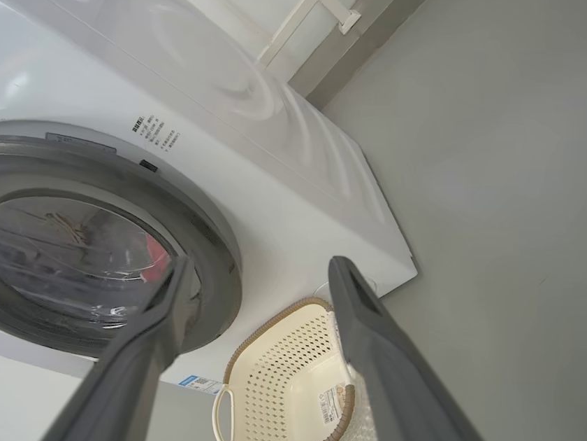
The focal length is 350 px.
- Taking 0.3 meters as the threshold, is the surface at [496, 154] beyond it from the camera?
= yep
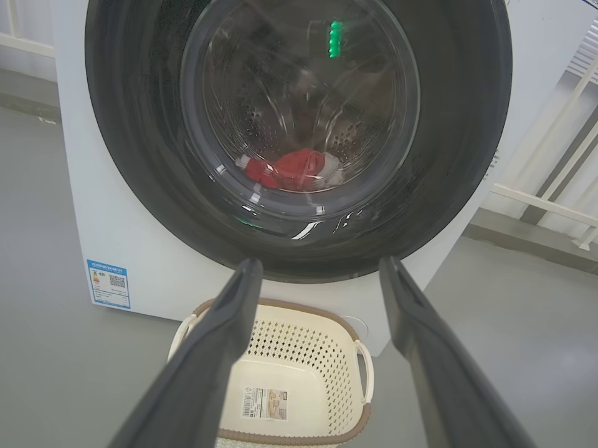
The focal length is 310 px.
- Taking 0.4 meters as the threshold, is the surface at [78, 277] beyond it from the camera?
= yep
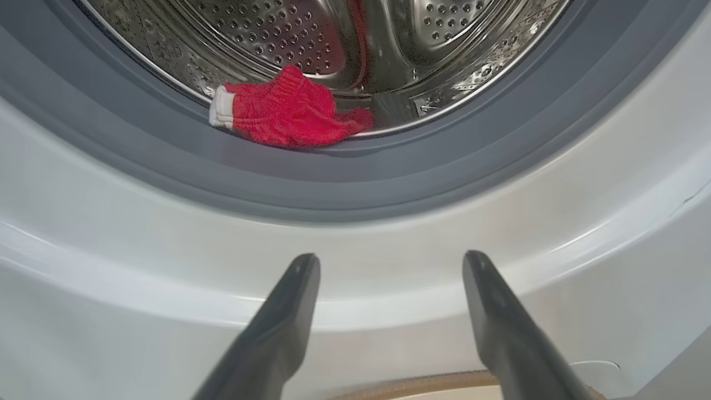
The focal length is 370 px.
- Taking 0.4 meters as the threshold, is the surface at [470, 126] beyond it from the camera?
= nope
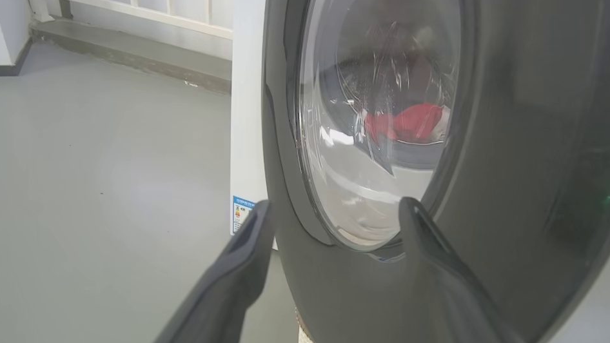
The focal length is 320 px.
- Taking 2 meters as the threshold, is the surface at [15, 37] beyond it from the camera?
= nope
